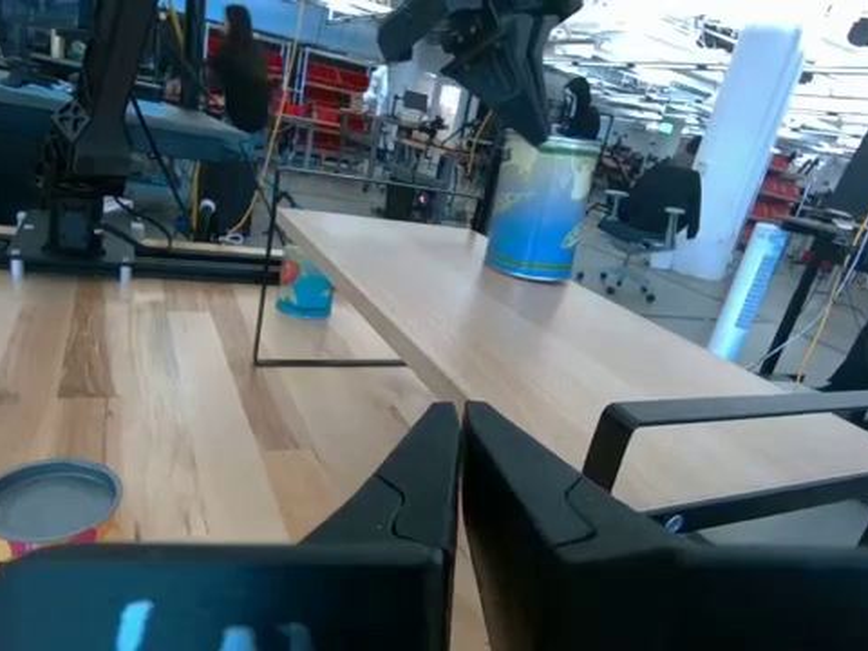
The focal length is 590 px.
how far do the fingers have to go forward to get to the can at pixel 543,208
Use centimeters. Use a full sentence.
In the gripper's forward direction, the gap from the tips to the can at pixel 543,208 measures 31.4 cm.
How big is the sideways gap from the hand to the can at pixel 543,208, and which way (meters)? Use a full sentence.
Centering the tool tip on the can at pixel 543,208 calls for a sideways translation of 0.086 m to the right.
